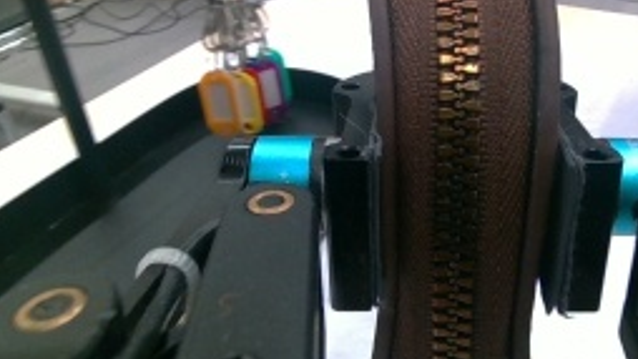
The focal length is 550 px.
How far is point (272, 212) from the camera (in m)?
0.072
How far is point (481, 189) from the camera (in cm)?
8.4
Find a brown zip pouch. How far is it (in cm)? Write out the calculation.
Pixel: (463, 8)
Endpoints: (381, 167), (554, 166)
Size in the image = sqrt((554 - 381)^2 + (167 - 166)^2) = 173 px
Physical size: about 2.6 cm
Depth = focal length * physical size / size in the image = 550 * 2.6 / 173 = 8.3 cm
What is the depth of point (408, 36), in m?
0.083
